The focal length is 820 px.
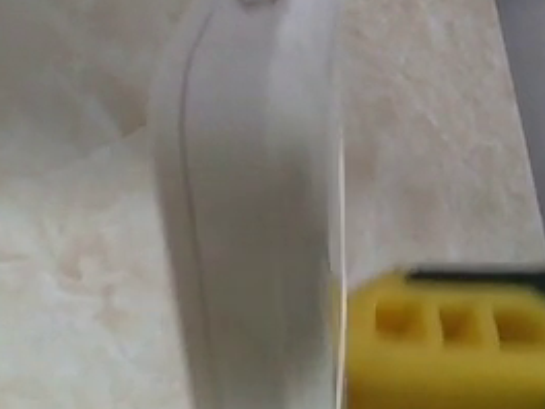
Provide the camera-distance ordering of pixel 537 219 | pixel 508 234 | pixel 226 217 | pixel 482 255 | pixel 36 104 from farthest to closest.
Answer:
1. pixel 537 219
2. pixel 508 234
3. pixel 482 255
4. pixel 36 104
5. pixel 226 217

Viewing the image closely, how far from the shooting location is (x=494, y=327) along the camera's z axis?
0.164 m

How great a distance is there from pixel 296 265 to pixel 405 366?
0.079 meters

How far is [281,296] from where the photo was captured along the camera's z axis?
0.290 ft

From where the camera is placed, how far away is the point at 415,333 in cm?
16.6

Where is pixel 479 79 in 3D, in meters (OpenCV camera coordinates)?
(0.190, -0.115, 0.734)

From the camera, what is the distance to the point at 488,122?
2.381ft

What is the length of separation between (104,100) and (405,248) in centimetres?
26.3

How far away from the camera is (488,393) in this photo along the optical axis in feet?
0.515

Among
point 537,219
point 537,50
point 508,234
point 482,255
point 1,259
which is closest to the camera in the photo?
point 1,259

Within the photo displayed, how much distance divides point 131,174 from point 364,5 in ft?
0.927

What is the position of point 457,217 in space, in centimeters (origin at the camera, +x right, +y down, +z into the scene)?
(14.5, 1.0, 64.2)

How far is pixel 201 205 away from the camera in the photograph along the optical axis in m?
0.082

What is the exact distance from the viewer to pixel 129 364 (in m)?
0.372

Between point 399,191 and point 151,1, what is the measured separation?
0.240 meters

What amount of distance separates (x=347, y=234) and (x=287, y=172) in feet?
1.459

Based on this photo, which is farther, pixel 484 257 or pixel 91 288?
pixel 484 257

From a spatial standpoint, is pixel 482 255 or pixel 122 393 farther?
pixel 482 255

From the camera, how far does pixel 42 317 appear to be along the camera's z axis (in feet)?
1.124

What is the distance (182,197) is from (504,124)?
0.713 metres

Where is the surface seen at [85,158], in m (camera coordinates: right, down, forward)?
(-0.086, -0.022, 0.375)

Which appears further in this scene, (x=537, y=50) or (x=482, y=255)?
(x=537, y=50)

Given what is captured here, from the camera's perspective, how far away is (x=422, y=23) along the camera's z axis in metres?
0.668
